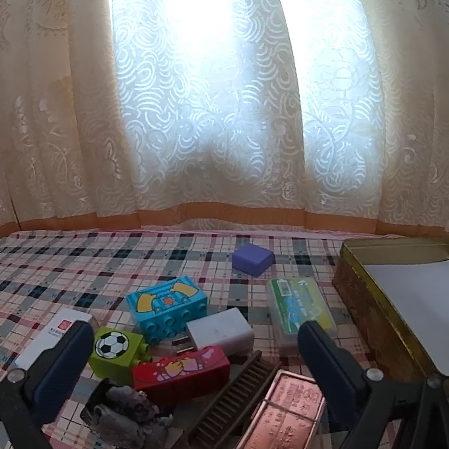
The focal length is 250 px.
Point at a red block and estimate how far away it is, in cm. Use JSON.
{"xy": [187, 375], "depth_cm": 14.1}
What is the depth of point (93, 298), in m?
0.26
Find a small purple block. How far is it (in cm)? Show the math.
Location: (252, 259)
Opposite edges: (233, 252), (269, 266)
Apparent size = √((269 − 233)² + (266 − 252)²) = 39 px
Physical size ≈ 4.6 cm
Depth = focal length × physical size ÷ apparent size = 250 × 4.6 ÷ 39 = 29.5 cm
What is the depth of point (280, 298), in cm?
20.8
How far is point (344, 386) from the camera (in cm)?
6.1
